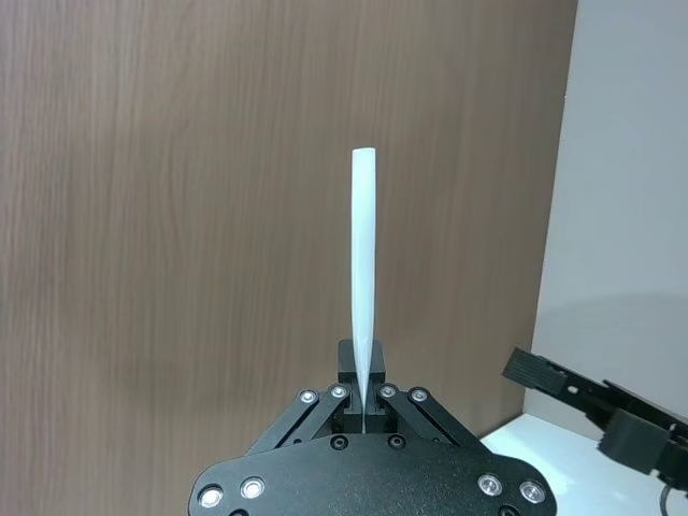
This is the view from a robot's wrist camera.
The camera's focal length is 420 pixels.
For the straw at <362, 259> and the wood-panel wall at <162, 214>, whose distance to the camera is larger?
The wood-panel wall.
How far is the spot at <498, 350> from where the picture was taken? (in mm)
679mm.
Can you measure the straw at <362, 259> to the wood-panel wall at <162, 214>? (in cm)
19.4cm.
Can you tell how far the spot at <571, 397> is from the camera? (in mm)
237mm.
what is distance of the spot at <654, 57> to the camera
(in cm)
63.0cm.
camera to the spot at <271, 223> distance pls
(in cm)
35.3cm.
